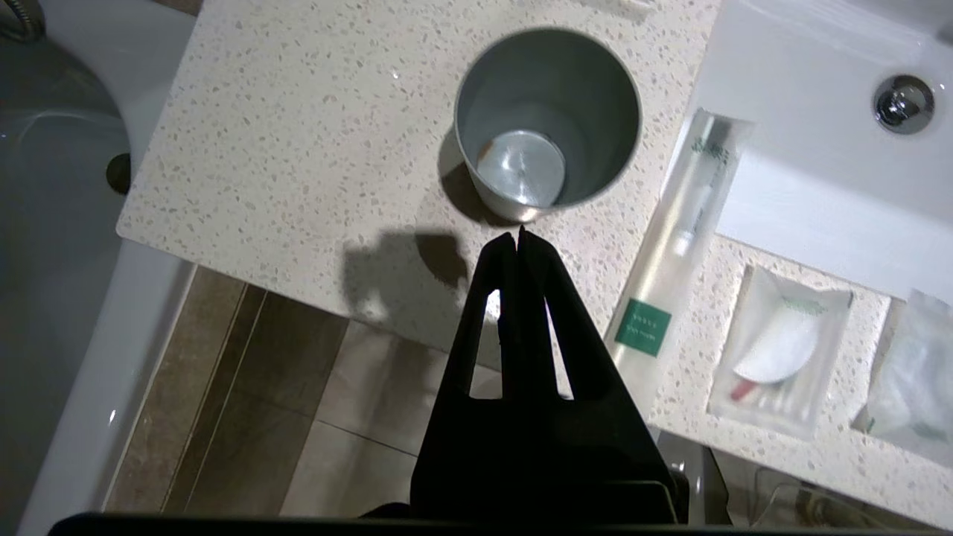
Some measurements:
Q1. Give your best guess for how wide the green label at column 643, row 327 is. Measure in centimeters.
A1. 2.7 centimeters

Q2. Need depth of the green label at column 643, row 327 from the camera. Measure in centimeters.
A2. 29.5 centimeters

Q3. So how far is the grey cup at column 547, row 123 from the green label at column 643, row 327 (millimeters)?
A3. 137 millimeters

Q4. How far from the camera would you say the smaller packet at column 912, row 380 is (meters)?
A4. 0.299 meters

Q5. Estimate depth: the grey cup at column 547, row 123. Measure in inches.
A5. 11.4 inches

